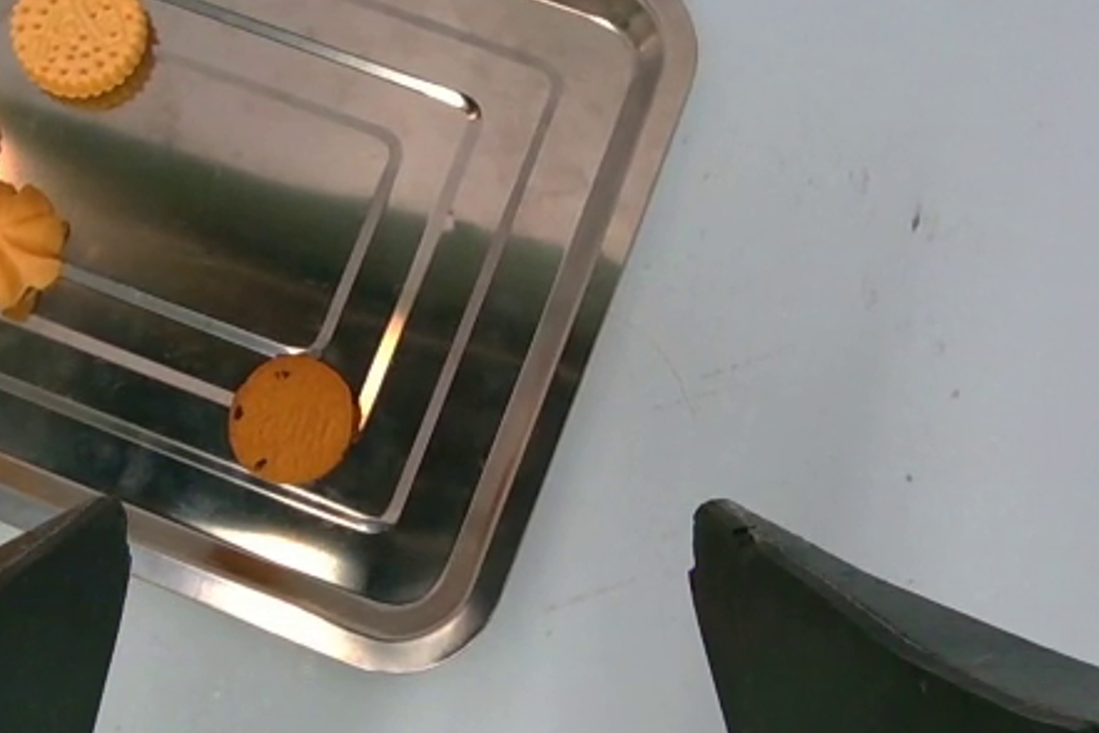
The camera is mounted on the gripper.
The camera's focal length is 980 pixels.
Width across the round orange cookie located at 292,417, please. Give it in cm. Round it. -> 4 centimetres
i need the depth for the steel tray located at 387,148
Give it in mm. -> 342 millimetres
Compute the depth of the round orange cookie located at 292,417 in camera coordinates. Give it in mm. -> 324 millimetres
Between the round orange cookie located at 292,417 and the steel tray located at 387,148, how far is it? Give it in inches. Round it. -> 4 inches
